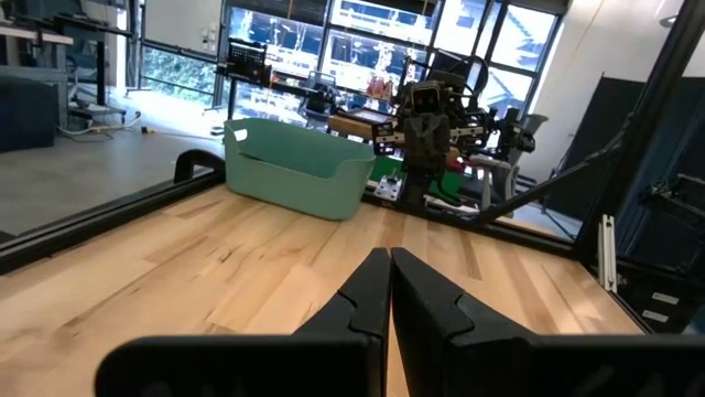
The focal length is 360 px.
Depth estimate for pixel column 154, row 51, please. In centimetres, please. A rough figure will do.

482

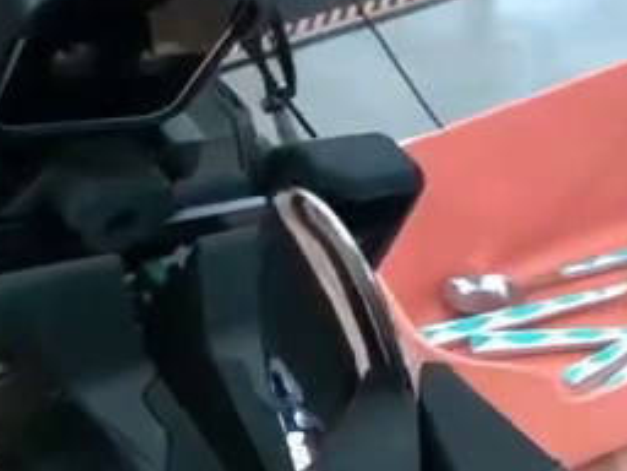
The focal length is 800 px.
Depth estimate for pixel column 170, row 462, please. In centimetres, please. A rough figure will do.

14

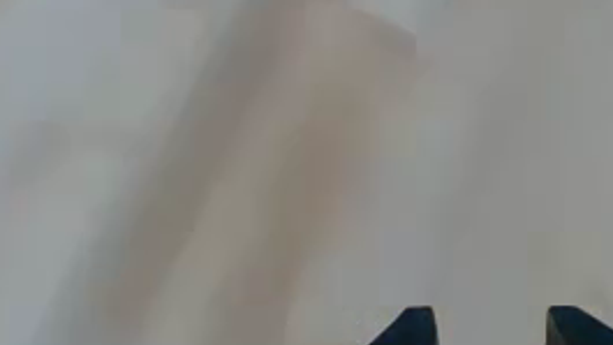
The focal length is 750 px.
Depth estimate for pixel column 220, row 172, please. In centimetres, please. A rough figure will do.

33

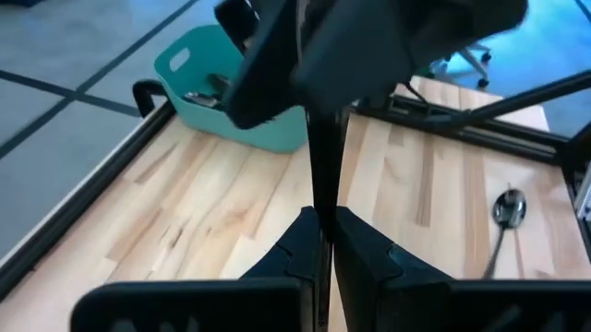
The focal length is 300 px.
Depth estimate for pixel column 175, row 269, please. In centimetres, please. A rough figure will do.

39

